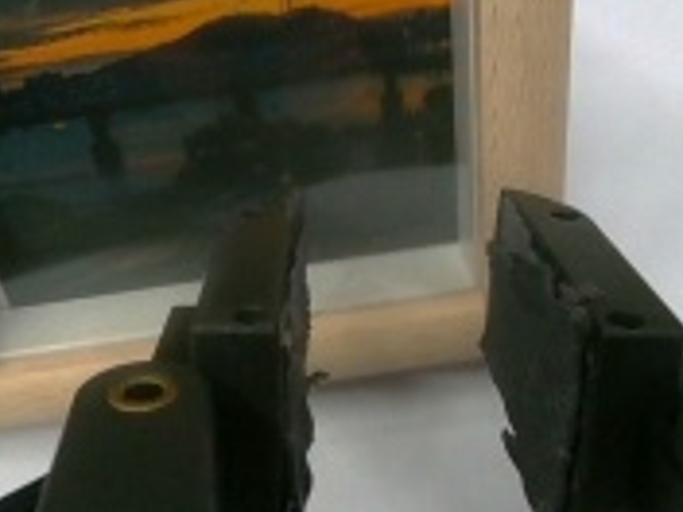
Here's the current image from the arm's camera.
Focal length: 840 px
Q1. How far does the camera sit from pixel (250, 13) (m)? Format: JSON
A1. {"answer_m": 0.133}

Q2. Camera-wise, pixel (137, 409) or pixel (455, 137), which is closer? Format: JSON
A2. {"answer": "pixel (137, 409)"}

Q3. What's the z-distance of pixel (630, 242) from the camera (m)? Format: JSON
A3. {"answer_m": 0.186}

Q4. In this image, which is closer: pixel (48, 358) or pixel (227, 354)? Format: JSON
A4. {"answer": "pixel (227, 354)"}

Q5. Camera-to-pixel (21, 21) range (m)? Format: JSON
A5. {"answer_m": 0.129}

